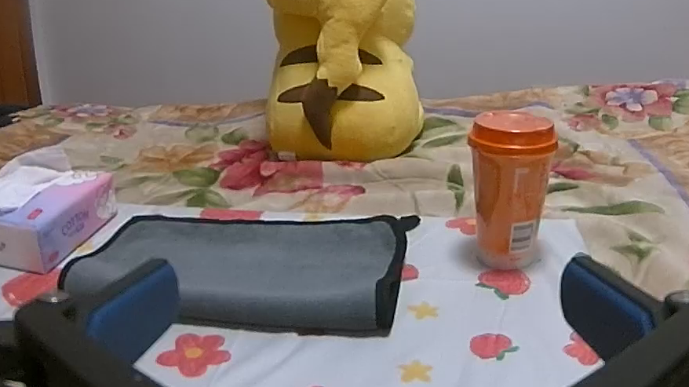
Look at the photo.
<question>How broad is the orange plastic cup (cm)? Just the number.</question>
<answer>6.4</answer>
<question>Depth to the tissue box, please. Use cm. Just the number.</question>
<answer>48.9</answer>
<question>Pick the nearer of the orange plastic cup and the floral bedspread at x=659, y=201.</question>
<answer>orange plastic cup</answer>
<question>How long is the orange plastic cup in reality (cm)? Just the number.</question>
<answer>14.4</answer>
